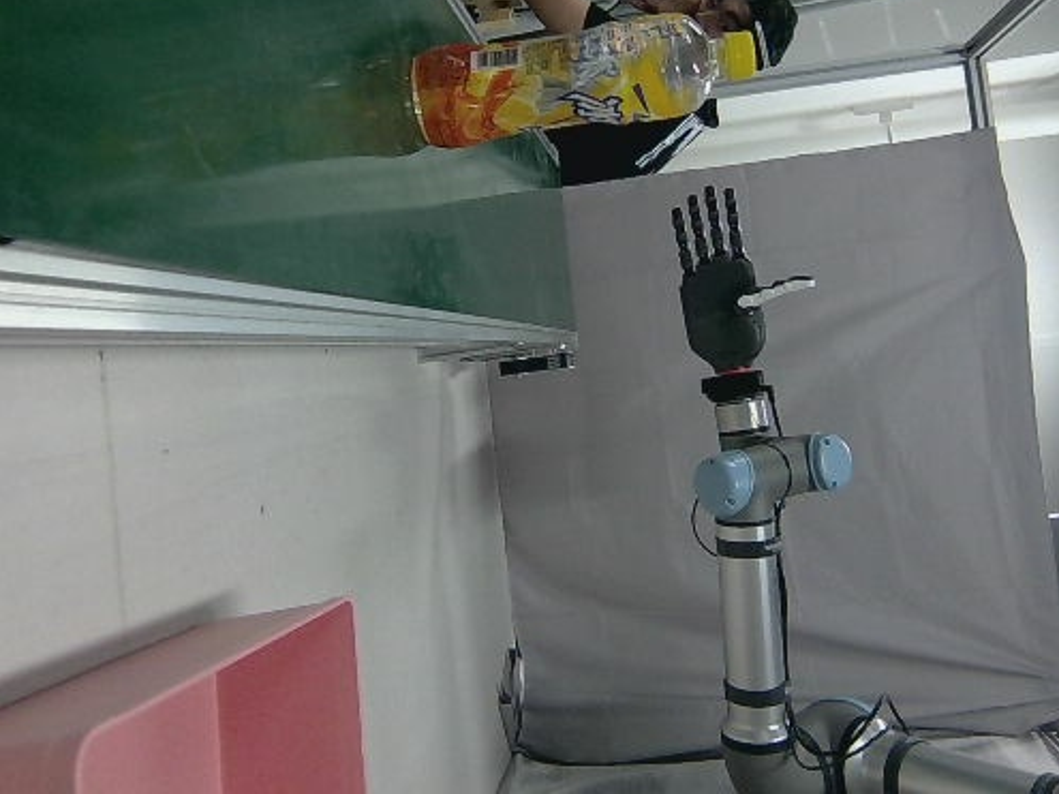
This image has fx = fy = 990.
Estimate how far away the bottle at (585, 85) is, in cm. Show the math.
True span: about 5.7 cm
Endpoints: (578, 33), (591, 122)
Span in the image = sqrt((591 - 578)^2 + (122 - 33)^2) = 90 px
Depth = focal length * true span / span in the image = 990 * 5.7 / 90 = 62.7 cm
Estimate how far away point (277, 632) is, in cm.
58.3
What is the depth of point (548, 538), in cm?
174.0
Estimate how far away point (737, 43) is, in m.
0.67
